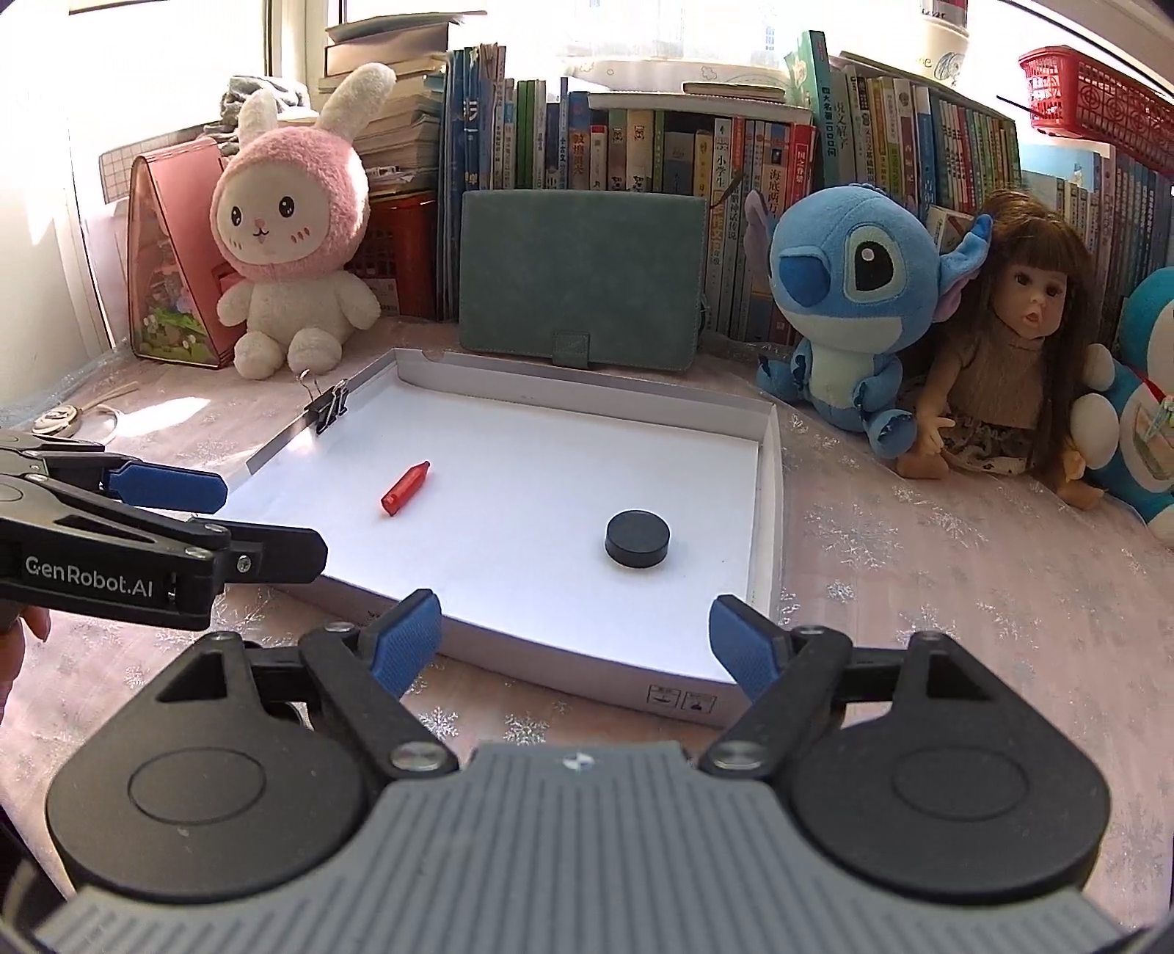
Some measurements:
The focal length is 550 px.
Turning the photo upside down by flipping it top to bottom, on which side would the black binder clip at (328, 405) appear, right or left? left
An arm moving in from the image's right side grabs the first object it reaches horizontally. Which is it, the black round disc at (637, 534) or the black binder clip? the black round disc
